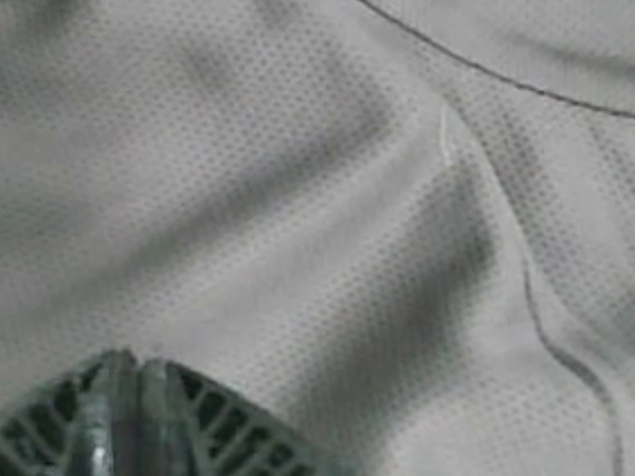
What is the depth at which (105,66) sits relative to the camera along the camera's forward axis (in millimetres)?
148

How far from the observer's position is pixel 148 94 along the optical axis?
149 millimetres

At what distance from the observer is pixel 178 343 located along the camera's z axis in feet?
0.479

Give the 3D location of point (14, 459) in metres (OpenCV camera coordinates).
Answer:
(-0.030, 0.022, 0.101)

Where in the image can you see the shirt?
(323, 64)

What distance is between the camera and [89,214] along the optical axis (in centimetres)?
14.7

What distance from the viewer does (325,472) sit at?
102 millimetres

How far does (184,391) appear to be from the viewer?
115 mm

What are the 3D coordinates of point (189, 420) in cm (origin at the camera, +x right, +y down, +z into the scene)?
(-1.4, 1.9, 11.0)

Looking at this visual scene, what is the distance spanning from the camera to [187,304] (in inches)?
5.78

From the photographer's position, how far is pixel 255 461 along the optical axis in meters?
0.104
